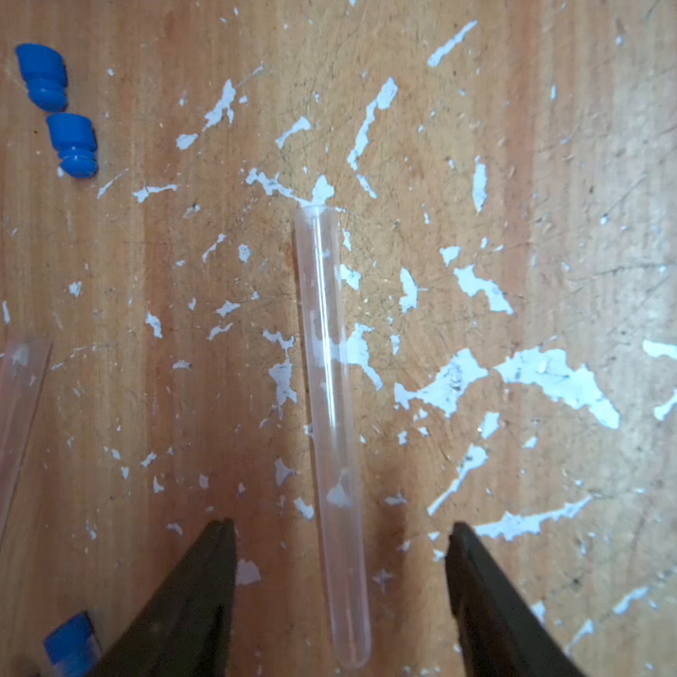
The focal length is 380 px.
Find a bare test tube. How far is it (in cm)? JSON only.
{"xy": [317, 219], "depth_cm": 14.1}
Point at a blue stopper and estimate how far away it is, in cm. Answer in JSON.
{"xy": [39, 60], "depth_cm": 15.8}
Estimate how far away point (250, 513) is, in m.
0.149
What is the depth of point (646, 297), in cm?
11.7
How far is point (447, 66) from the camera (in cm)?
13.0
